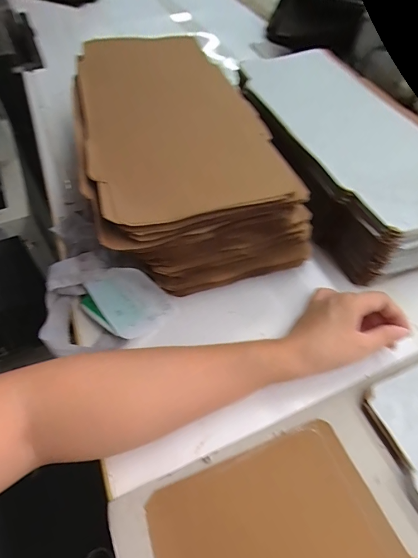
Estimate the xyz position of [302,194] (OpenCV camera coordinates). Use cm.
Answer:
(9.2, -8.3, 33.2)

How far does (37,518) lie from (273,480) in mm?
373

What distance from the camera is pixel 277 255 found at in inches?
15.16

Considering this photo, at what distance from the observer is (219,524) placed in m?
0.279

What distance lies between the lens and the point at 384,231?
353 mm

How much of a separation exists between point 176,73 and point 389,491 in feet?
1.875

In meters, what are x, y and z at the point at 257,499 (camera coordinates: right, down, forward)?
(0.041, 0.187, 0.287)

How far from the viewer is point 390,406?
12.43 inches

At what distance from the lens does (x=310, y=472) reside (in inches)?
11.51

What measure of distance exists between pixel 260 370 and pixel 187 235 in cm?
13.9

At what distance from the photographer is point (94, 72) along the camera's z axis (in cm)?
41.5

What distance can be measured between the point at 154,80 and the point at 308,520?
0.550m

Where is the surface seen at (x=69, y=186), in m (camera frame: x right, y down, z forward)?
(-0.202, -0.133, 0.487)

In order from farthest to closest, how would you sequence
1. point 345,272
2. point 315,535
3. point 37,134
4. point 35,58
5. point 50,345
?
point 37,134
point 35,58
point 345,272
point 50,345
point 315,535

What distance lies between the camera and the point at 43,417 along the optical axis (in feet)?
0.831

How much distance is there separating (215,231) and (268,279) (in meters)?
0.111

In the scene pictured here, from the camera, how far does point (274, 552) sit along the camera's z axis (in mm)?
272

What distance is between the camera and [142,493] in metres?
0.271

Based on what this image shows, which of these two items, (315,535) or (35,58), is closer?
(315,535)

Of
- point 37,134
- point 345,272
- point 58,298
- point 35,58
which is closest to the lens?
point 58,298

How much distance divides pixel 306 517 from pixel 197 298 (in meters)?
0.227

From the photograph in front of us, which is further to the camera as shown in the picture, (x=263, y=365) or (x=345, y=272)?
(x=345, y=272)
